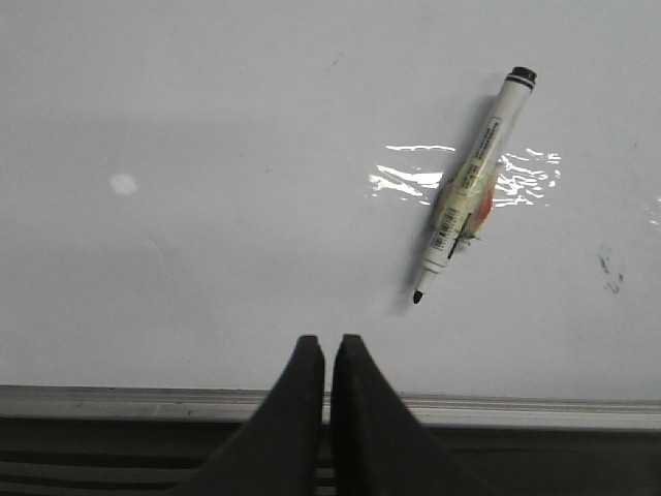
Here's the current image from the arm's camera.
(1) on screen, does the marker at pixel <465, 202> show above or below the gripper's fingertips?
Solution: above
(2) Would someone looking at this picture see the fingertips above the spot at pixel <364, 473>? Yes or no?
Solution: yes
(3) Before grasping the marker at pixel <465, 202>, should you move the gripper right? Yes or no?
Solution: yes
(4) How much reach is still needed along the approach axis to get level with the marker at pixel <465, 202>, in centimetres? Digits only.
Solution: 16.3
